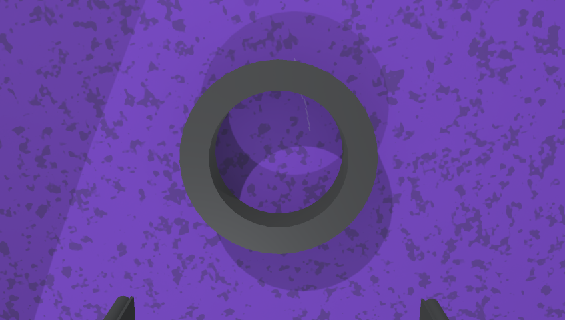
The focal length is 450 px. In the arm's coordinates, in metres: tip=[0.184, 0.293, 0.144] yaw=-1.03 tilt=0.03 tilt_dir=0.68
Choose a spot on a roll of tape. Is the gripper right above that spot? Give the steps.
Roll of tape: at (250, 219)
Where the gripper would land: (279, 211)
Gap right in the picture ≈ -0.016 m
Gap up in the picture ≈ 0.002 m
Picture right, in the arm's axes = (cos(yaw), sin(yaw)) = (cos(-1.03), sin(-1.03)) = (0.515, -0.857)
Picture up, in the arm's axes = (-sin(yaw), cos(yaw)) = (0.857, 0.515)
Move = gap right × picture right + gap up × picture up = -0.016 × (0.515, -0.857) + 0.002 × (0.857, 0.515) = (-0.007, 0.015) m
Target = tip + move = (0.184, 0.293) + (-0.007, 0.015) = (0.177, 0.308) m
Length of the move = √((-0.007)² + 0.015²) = 0.017 m
Lined up (within 0.02 m)? 0.017 < 0.02, so yes
